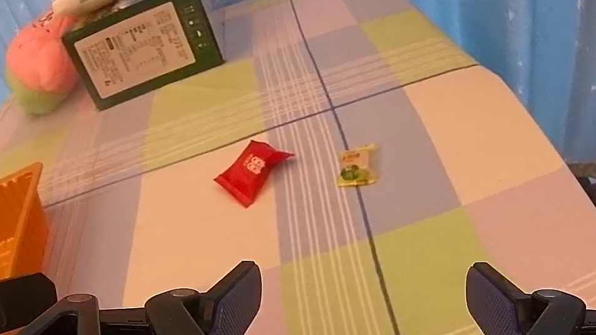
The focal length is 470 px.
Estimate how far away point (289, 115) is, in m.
0.49
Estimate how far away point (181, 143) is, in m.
0.50
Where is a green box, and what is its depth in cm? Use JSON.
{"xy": [147, 44], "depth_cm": 56.1}
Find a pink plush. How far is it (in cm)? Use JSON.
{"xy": [40, 71], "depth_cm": 56.9}
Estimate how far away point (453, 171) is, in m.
0.39
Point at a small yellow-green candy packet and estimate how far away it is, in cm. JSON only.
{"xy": [356, 166], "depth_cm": 40.1}
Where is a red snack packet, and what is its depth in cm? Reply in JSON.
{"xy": [251, 173], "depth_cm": 41.2}
